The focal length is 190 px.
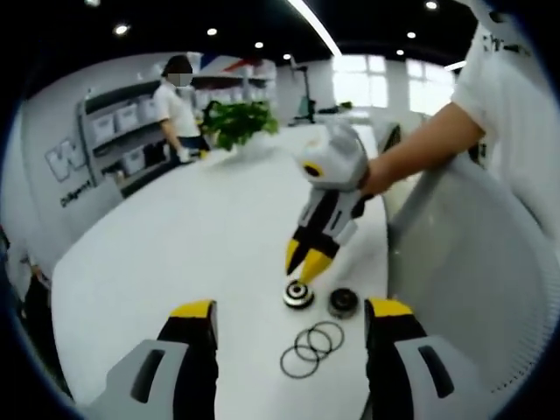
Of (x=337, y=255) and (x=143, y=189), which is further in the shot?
(x=143, y=189)

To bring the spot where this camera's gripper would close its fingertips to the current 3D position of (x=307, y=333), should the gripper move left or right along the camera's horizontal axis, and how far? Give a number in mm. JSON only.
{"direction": "right", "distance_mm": 22}

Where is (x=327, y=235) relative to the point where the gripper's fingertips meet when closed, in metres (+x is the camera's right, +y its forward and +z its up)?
(0.045, 0.100, 0.034)

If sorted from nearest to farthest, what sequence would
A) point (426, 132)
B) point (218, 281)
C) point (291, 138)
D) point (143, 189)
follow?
point (426, 132), point (218, 281), point (143, 189), point (291, 138)

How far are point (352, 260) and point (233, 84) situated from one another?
3.676m

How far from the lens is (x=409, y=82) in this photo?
119.90 inches

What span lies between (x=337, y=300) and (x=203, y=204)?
1.563 ft

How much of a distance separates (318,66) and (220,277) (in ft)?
17.957

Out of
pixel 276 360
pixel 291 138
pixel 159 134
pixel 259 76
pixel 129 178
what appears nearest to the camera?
pixel 276 360

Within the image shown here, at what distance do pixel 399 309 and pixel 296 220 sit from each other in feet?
1.071

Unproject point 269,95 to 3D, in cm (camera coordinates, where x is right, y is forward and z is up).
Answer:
(-40.2, 362.6, 272.0)

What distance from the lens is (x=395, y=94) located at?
340.6 centimetres

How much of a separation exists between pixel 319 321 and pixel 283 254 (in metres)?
0.141

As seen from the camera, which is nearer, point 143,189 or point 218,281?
point 218,281

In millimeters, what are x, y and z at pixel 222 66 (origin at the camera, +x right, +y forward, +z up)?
(-1260, 2649, 2912)

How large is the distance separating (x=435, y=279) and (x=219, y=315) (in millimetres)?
302

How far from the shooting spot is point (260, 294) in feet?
0.841

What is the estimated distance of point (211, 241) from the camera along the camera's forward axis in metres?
0.377

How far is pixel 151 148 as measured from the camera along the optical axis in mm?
1780

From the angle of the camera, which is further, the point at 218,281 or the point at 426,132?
the point at 218,281

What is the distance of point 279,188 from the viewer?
0.549m

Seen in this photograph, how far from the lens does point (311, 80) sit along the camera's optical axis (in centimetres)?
405.5

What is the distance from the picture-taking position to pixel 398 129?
81.3cm

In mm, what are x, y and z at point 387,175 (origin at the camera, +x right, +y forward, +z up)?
(148, 242, 58)

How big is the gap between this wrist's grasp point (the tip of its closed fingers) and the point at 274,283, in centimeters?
16.4

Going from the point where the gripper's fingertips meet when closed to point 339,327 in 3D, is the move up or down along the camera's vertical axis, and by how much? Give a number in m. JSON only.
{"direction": "down", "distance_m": 0.084}

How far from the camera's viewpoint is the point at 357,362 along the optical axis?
0.152 meters
